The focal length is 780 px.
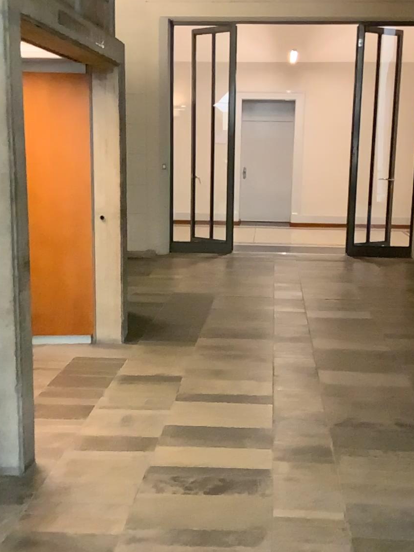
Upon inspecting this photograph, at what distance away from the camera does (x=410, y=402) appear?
4660 millimetres

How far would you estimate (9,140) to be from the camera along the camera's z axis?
3422mm

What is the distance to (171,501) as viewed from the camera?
3.37 m

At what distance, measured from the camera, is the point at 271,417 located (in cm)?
439

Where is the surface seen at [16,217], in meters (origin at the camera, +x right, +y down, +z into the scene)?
(-0.84, -0.26, 3.50)

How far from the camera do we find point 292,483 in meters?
3.56

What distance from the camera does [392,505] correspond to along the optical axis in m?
3.34

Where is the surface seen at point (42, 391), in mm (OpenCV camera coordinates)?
(-999, 701, 4785)

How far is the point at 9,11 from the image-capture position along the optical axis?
3.44m

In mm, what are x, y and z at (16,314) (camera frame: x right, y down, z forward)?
(-856, 171, 3550)

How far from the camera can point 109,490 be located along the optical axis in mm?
3478

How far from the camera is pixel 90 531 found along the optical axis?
3117 millimetres
